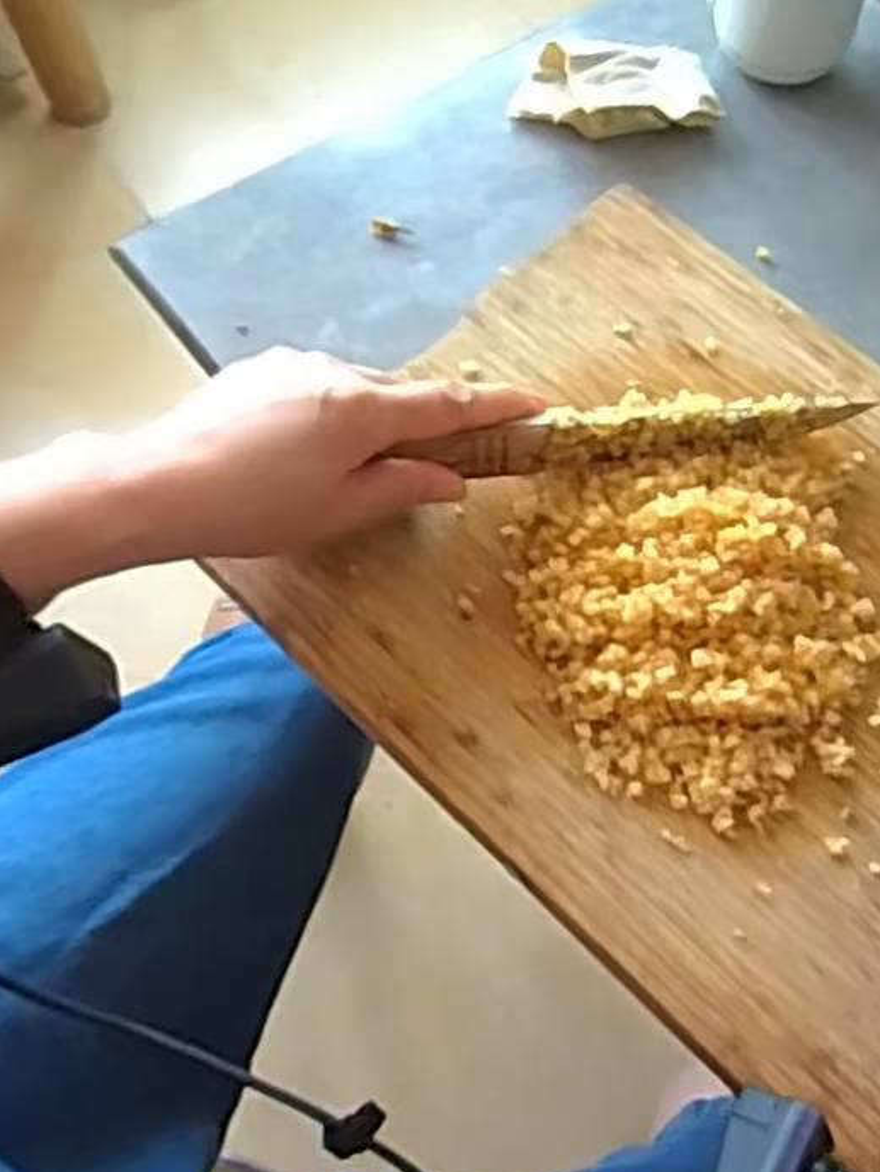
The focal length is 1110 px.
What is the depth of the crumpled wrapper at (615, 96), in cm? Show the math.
Opposite edges: (513, 96), (721, 107)
Real size ≈ 11.2 cm
Apparent size = √((721 - 513)² + (107 - 96)²) = 208 px
Depth = focal length × real size / apparent size = 1110 × 11.2 / 208 = 59.8 cm
